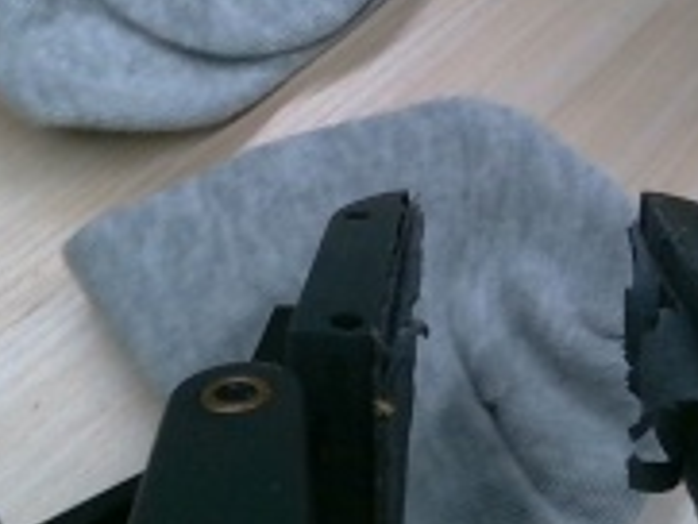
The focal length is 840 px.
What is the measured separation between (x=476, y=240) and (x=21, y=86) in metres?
0.078

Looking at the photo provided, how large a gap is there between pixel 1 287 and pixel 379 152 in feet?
0.223

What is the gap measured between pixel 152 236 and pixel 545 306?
6.2 cm

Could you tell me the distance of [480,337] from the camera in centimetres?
13.2

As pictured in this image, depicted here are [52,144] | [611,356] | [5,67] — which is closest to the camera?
[611,356]

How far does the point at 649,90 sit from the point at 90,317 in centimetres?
12.3

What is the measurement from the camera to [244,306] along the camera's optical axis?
12.5 centimetres

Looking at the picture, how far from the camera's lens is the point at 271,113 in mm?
170

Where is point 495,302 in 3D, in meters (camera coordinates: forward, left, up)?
(0.134, -0.024, -0.006)

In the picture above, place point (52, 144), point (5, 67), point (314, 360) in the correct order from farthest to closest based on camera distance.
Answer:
point (52, 144) > point (5, 67) > point (314, 360)

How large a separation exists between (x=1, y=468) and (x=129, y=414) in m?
0.019

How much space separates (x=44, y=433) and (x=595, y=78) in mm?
128

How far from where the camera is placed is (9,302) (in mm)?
149

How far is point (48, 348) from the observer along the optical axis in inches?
5.70

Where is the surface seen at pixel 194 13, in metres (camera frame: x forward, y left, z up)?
(0.165, 0.029, 0.048)

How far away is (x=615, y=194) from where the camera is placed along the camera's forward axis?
13.5 cm

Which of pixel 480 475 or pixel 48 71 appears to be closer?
pixel 480 475

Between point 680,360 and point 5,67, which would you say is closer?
point 680,360

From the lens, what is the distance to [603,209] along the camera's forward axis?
5.27 inches

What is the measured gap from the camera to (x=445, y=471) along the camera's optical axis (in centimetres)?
12.2

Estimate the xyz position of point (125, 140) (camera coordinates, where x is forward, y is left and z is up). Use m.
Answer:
(0.165, 0.042, 0.023)

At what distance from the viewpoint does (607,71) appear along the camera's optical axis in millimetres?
180

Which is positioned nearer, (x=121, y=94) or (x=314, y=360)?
(x=314, y=360)
